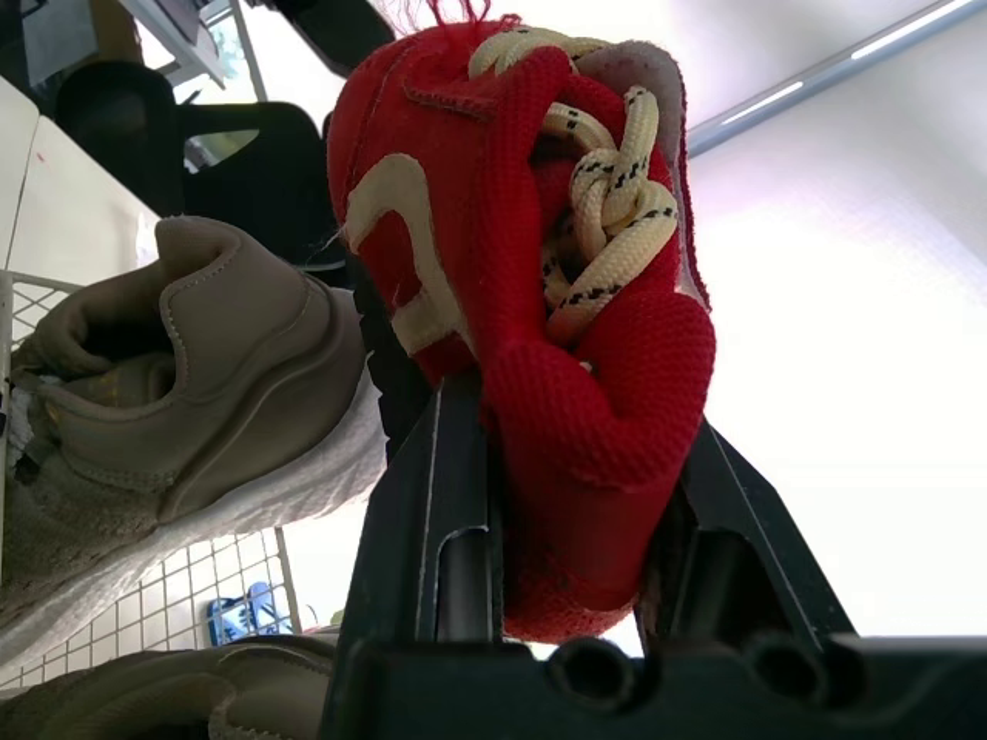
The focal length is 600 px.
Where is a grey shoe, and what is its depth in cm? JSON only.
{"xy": [207, 366], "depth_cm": 16.7}
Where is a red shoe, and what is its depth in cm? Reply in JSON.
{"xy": [471, 201], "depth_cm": 7.4}
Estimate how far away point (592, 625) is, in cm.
7.6
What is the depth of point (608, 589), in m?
0.071
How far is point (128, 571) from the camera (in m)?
0.211
